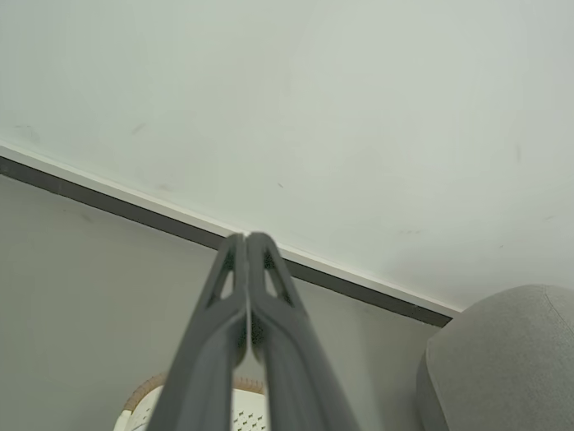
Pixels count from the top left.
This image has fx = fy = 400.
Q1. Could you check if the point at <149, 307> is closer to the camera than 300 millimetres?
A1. no

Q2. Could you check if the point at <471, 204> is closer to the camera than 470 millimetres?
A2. no

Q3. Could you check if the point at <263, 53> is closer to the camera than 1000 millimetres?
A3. yes

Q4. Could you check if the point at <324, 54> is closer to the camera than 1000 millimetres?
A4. yes

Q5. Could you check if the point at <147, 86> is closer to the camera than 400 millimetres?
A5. no

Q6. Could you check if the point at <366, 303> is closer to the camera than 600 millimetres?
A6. no

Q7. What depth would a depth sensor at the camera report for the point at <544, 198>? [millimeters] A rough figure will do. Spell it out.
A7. eight hundred five millimetres

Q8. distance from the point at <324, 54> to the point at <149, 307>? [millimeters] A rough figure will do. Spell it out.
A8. four hundred ninety millimetres

